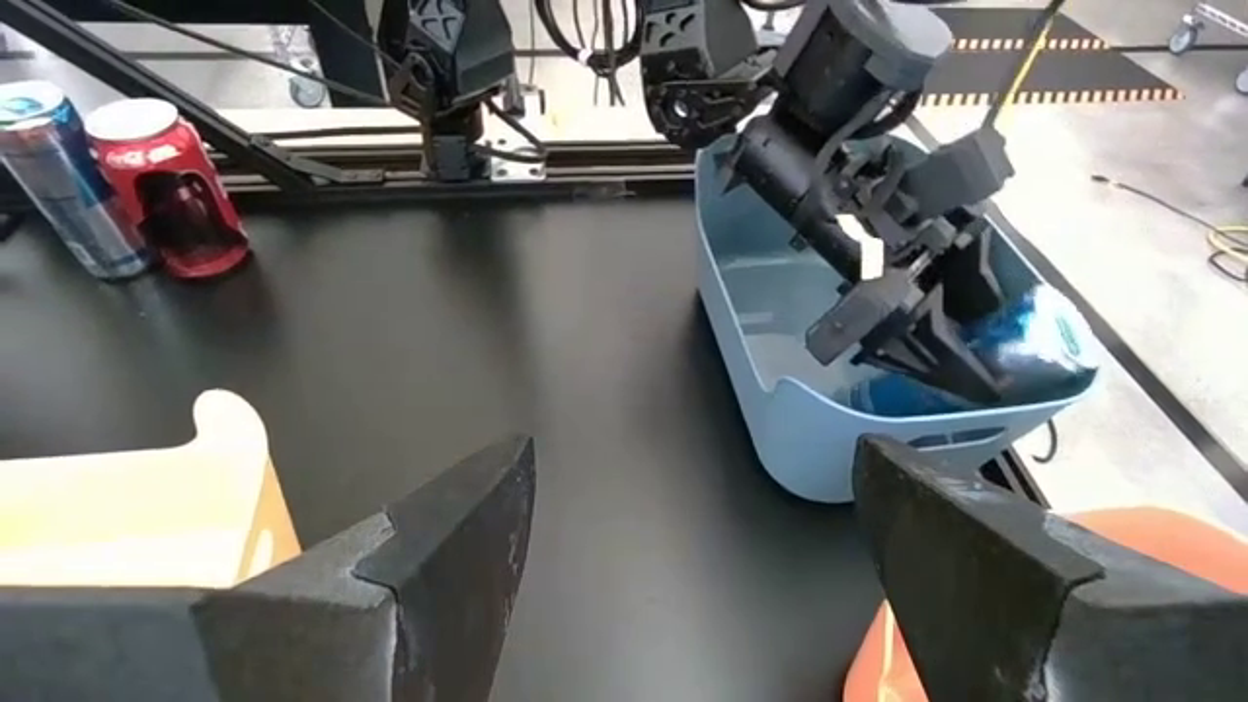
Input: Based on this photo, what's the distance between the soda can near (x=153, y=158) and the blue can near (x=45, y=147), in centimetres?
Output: Roughly 6.2 centimetres
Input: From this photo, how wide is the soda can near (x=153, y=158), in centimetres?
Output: Roughly 6.5 centimetres
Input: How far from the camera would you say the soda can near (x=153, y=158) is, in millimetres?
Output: Roughly 427 millimetres
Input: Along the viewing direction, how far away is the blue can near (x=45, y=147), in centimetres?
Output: Roughly 41.4 centimetres
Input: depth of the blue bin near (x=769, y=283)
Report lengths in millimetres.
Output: Roughly 545 millimetres
